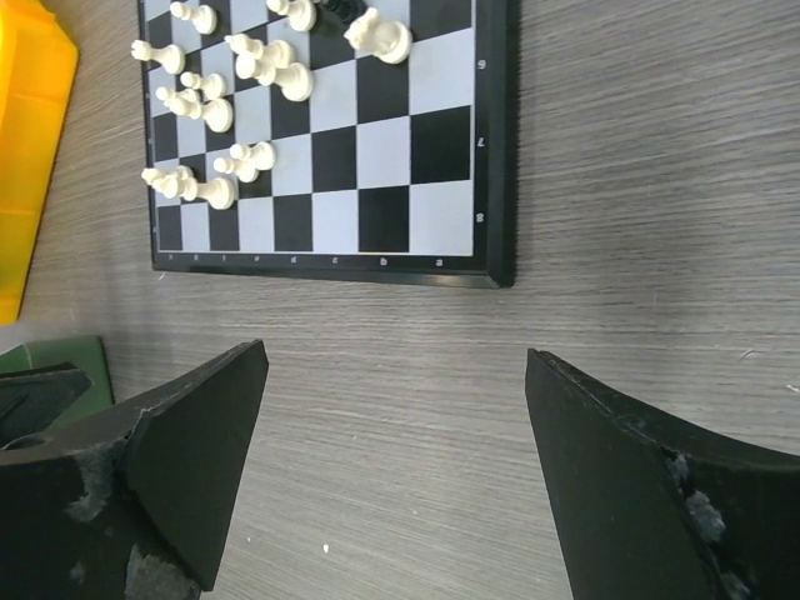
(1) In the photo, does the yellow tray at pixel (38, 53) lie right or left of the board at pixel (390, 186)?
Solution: Left
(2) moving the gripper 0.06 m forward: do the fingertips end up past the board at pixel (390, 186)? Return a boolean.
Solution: False
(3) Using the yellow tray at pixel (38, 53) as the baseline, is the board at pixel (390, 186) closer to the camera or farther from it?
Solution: Closer
